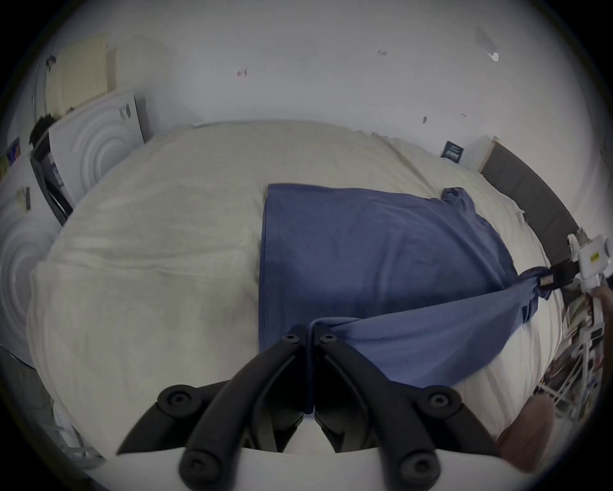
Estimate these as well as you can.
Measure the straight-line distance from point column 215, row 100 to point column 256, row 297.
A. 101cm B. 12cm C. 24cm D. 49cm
A
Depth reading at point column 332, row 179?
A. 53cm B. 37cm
B
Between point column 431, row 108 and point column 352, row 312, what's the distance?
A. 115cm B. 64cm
A
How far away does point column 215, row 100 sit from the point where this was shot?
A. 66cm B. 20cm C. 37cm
A
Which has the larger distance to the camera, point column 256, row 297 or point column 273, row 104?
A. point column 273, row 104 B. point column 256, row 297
A
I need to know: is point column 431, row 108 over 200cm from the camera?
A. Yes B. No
B
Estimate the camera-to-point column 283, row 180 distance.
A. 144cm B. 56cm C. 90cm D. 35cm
D
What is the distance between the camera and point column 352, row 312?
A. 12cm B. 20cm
B
